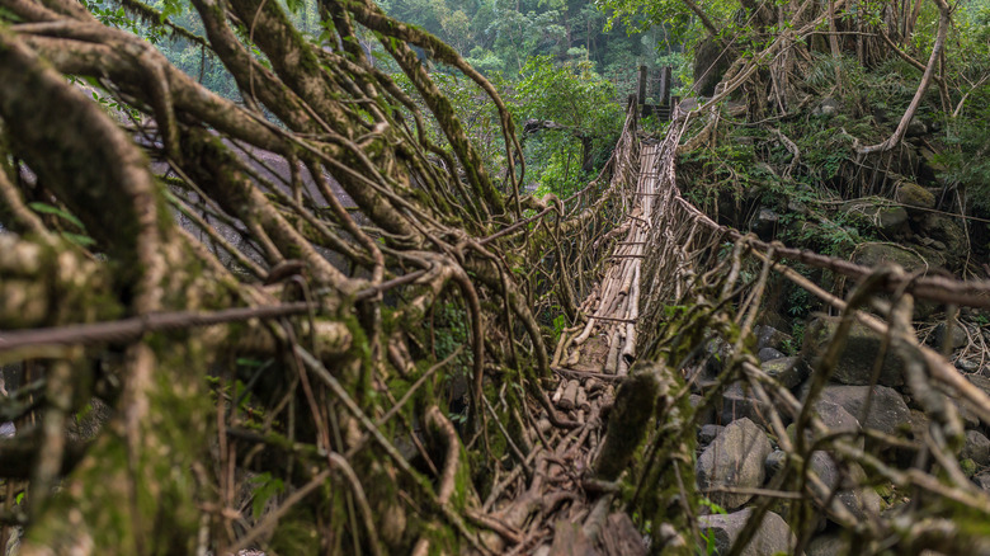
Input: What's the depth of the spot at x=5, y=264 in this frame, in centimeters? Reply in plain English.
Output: The depth of the spot at x=5, y=264 is 130.0 cm.
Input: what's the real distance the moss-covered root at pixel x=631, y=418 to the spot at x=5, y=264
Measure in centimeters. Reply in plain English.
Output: The moss-covered root at pixel x=631, y=418 and the spot at x=5, y=264 are 197.0 cm apart.
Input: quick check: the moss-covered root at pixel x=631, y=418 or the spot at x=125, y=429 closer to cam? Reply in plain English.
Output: In the depth comparison of the moss-covered root at pixel x=631, y=418 and the spot at x=125, y=429, the closer one is the spot at x=125, y=429.
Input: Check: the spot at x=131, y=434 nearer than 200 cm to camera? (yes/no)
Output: Yes
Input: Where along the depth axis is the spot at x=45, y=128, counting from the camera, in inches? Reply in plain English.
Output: The spot at x=45, y=128 is at a depth of 61.8 in.
